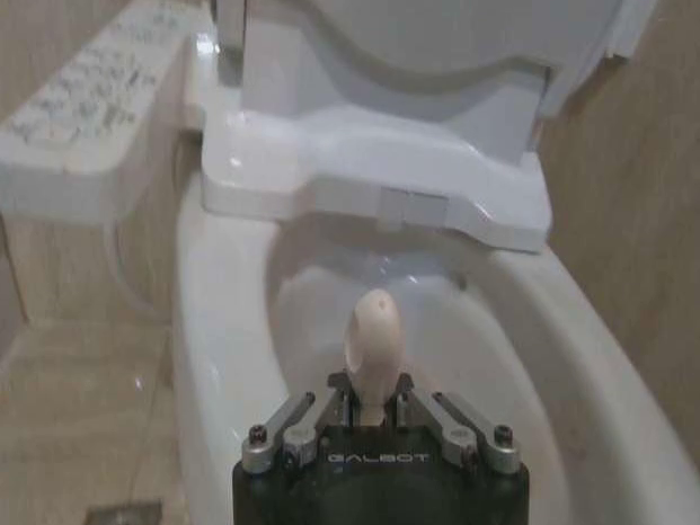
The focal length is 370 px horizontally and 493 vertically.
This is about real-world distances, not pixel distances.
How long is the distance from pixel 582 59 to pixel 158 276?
793mm

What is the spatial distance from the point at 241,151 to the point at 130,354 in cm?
60.6

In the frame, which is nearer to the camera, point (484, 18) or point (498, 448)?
point (498, 448)

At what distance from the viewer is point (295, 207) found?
0.35 m

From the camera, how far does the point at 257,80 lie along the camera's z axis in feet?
1.14

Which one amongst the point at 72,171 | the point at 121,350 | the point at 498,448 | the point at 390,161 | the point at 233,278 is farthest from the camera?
the point at 121,350

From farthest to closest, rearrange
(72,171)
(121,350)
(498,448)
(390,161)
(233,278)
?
(121,350) → (390,161) → (233,278) → (72,171) → (498,448)

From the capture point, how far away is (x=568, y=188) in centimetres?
67.5

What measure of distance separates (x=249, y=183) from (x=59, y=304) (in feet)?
2.20

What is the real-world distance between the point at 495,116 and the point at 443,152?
2.59 inches

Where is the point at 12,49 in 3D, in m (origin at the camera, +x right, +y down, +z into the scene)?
(-0.412, -0.195, 0.450)

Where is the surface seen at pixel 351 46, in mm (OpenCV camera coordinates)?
(0, -158, 358)

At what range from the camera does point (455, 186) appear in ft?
1.31

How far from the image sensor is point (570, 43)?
1.185 feet

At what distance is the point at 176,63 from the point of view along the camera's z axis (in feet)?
1.05

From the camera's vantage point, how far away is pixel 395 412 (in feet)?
0.55

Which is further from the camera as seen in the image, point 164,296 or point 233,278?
point 164,296

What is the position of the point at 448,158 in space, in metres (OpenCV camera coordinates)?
(0.109, -0.088, 0.409)

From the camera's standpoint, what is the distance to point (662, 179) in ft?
1.72

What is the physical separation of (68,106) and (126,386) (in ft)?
2.02

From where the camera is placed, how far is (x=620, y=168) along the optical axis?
585 millimetres

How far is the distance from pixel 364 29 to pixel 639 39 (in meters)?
0.54

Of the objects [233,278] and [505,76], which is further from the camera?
[505,76]
